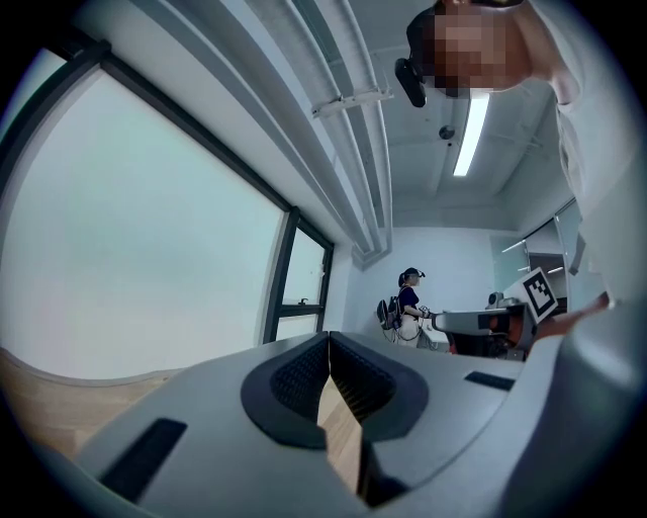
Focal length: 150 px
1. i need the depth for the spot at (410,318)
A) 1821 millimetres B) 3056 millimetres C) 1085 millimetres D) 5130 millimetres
A) 1821 millimetres
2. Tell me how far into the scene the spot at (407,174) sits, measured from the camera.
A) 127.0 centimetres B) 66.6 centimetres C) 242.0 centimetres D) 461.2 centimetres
C) 242.0 centimetres
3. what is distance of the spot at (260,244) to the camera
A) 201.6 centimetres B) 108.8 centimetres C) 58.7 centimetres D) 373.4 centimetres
B) 108.8 centimetres
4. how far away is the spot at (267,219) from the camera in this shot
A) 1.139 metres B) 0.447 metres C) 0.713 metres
A) 1.139 metres
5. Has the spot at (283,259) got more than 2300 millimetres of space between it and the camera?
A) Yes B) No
B) No
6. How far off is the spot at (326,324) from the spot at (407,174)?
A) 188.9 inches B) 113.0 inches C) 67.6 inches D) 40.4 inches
B) 113.0 inches
